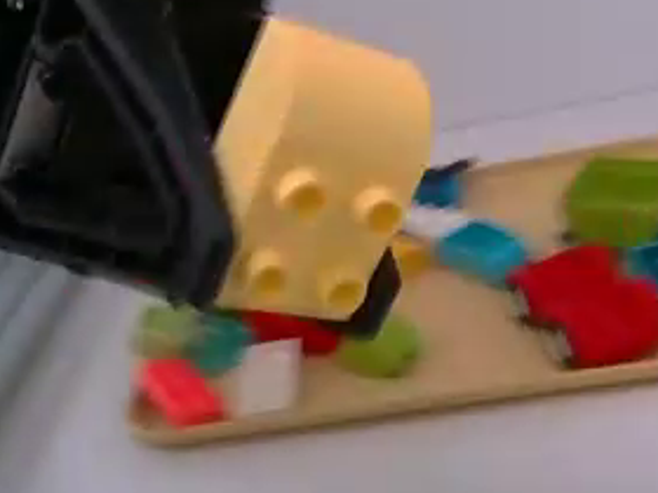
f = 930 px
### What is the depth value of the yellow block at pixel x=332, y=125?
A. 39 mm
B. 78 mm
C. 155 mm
C. 155 mm

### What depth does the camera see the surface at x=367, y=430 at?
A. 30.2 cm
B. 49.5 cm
B. 49.5 cm

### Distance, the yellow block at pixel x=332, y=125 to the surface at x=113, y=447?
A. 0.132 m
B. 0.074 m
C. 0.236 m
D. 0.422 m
D. 0.422 m

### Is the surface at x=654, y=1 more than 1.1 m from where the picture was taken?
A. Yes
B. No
B. No

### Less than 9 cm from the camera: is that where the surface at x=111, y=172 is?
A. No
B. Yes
A. No

